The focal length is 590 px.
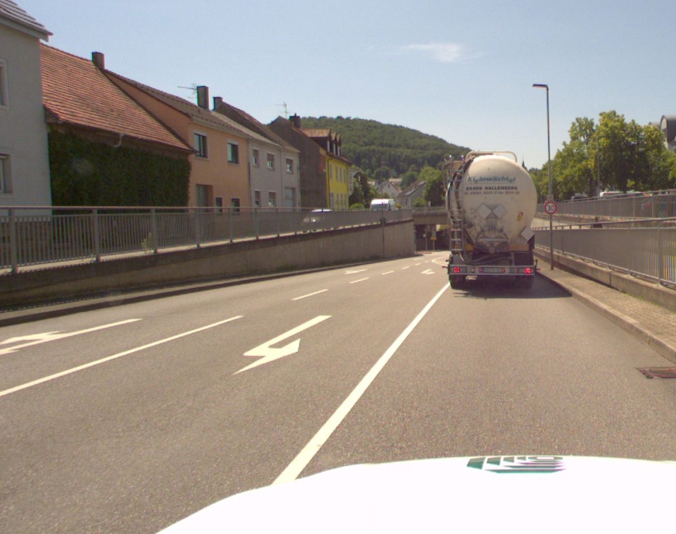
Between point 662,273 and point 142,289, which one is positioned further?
point 142,289

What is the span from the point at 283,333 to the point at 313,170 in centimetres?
5813

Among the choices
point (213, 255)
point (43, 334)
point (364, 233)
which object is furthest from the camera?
point (364, 233)

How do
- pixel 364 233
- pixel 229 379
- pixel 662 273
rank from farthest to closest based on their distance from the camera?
pixel 364 233 → pixel 662 273 → pixel 229 379

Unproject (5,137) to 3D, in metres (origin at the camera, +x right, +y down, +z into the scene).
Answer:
(-10.30, -4.28, 22.92)

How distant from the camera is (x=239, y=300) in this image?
16.1m

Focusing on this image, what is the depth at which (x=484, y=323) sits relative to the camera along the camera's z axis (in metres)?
10.1

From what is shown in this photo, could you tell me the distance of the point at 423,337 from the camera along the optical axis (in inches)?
351

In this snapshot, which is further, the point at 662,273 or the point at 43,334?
the point at 43,334

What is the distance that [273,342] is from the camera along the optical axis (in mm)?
9148

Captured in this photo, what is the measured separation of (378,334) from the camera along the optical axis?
9326 mm

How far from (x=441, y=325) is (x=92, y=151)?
20.7 meters

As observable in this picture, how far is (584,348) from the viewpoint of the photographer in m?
7.27

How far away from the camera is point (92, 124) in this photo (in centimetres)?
2712

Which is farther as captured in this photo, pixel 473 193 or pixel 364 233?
pixel 364 233

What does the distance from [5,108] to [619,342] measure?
21895 millimetres

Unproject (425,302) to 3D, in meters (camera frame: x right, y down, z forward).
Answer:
(2.11, 0.83, 13.90)

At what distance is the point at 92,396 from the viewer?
21.6ft

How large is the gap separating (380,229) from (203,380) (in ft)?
150

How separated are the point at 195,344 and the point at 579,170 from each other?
46.5 metres

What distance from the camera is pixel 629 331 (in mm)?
8205

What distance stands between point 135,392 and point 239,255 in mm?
17601

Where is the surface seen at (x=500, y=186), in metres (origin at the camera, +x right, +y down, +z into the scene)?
(4.23, -2.04, 14.76)
